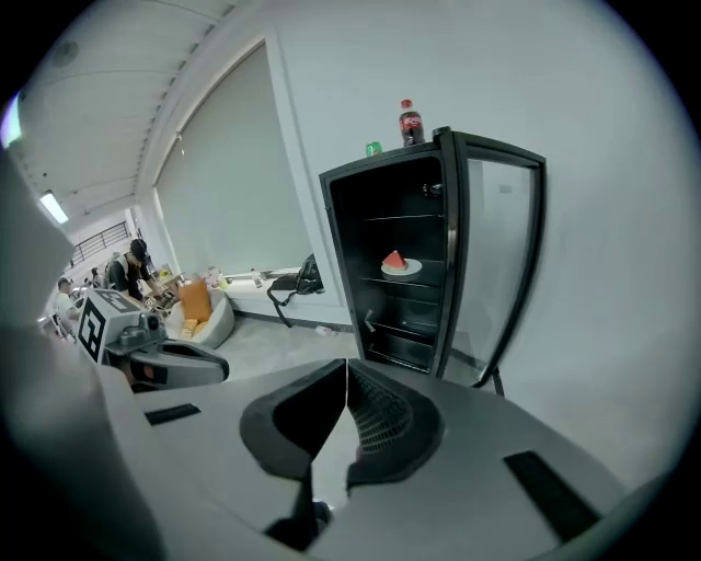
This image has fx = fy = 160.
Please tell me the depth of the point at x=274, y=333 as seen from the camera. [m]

About 1.456 m.

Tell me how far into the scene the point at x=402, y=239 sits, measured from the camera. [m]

It's 0.713 m away.

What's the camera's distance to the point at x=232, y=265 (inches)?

The point at x=232, y=265 sits about 66.0 in away.

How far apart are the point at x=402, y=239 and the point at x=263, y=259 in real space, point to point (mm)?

Roughly 1263 mm in a straight line.

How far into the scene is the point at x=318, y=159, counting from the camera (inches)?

Roughly 30.2 in.

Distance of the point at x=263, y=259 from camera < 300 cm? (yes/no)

Yes.

